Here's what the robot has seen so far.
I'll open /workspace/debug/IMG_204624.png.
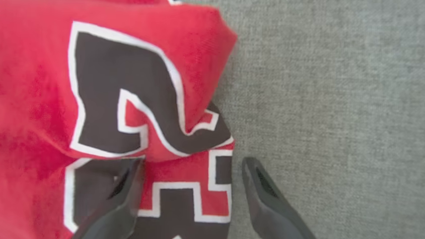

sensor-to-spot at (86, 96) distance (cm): 8.1
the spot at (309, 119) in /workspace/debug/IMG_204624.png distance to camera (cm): 9.4
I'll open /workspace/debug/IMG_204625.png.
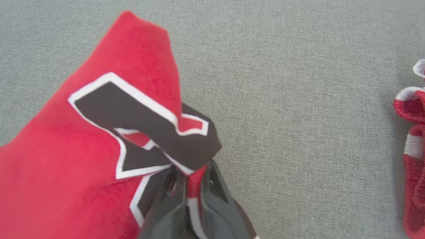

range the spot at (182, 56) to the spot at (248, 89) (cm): 7.1
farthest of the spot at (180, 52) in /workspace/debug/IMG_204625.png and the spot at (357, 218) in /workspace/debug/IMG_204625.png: spot at (180, 52) in /workspace/debug/IMG_204625.png
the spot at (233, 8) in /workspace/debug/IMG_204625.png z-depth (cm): 27.4
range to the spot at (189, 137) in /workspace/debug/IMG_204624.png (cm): 8.4
